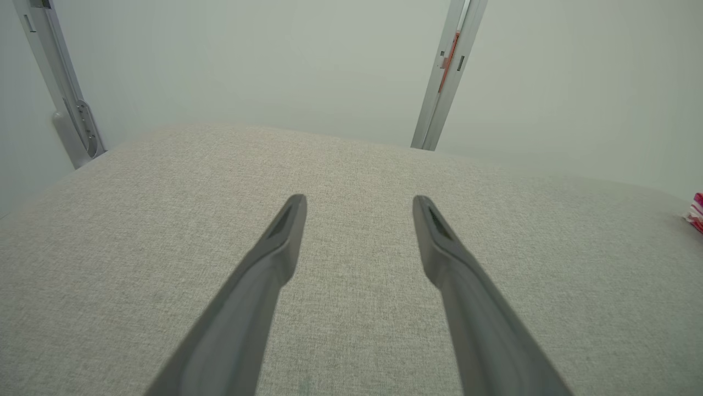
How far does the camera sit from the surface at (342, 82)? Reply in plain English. 70.2 cm or so.
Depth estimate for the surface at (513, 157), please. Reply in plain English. 78.7 cm or so.
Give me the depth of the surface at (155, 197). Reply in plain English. Maybe 27.1 cm.
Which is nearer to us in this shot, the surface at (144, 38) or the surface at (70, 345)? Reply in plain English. That would be the surface at (70, 345).
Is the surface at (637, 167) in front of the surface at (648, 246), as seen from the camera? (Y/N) N
